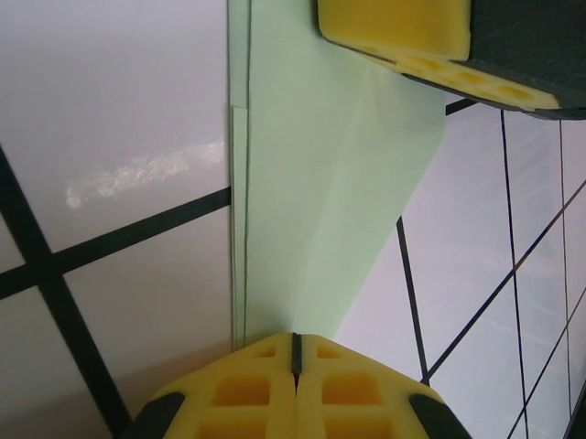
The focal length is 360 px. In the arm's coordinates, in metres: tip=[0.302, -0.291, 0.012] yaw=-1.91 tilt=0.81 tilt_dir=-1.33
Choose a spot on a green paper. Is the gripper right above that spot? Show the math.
Green paper: pixel (344, 134)
Where the gripper would land: (285, 348)
Offset right in the picture ~ 0.021 m
Offset up in the picture ~ 0.060 m
Picture right, in the arm's axes = (cos(yaw), sin(yaw)) = (cos(-1.91), sin(-1.91)) = (-0.333, -0.943)
Picture up, in the arm's axes = (-sin(yaw), cos(yaw)) = (0.943, -0.333)
Move = offset right * picture right + offset up * picture up = 0.021 * (-0.333, -0.943) + 0.060 * (0.943, -0.333) = (0.050, -0.040) m
Target = tip + move = (0.302, -0.291) + (0.050, -0.040) = (0.352, -0.331) m
Length of the move = sqrt(0.050**2 + (-0.040)**2) = 0.064 m
Lined up (within 0.02 m)? 0.064 >= 0.02, so no
